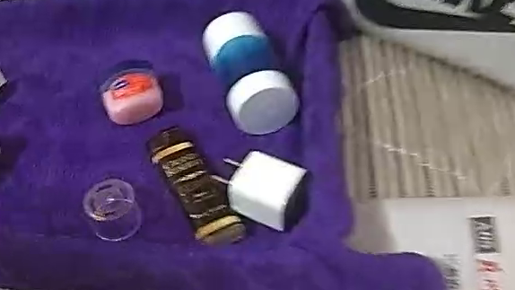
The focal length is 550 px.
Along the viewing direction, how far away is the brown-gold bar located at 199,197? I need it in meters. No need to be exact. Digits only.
0.28
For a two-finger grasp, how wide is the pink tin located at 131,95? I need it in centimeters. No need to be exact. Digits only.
4
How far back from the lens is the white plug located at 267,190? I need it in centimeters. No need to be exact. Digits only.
26
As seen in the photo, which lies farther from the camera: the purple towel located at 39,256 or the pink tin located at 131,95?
pink tin
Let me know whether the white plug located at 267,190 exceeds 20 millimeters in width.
yes
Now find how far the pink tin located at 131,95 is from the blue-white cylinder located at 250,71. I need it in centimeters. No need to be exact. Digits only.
7
